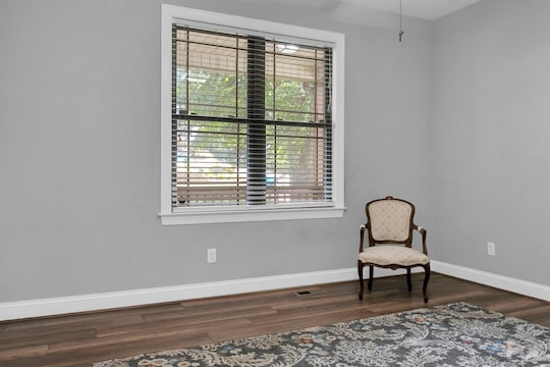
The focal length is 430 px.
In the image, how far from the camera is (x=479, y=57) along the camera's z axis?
4.34 metres

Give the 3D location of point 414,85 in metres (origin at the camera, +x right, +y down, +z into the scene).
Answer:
(1.58, -1.12, 4.82)

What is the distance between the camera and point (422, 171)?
4882mm

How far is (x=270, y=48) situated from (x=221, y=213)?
5.43 ft

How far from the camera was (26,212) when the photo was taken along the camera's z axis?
3.25 m

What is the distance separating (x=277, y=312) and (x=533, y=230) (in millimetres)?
2434

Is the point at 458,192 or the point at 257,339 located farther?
the point at 458,192

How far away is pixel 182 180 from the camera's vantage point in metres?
3.78

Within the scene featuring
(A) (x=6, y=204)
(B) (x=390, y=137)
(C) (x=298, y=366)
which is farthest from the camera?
(B) (x=390, y=137)

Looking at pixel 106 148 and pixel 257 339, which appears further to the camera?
pixel 106 148

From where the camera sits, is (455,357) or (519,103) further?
(519,103)

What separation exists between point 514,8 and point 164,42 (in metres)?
3.25

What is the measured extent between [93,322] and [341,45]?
11.1 feet

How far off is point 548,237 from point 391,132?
1.81 meters

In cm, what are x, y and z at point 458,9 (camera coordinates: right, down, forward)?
(199, -188, 457)

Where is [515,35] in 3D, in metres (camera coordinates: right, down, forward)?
(2.27, -1.40, 3.97)

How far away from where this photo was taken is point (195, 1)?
3758 millimetres

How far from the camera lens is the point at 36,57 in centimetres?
326

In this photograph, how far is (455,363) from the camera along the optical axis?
2410 millimetres

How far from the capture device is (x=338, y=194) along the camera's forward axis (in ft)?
14.4

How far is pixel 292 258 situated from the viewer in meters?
4.17

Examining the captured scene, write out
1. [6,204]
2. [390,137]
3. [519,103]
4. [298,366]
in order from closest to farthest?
[298,366] < [6,204] < [519,103] < [390,137]

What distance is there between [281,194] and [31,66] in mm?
2326
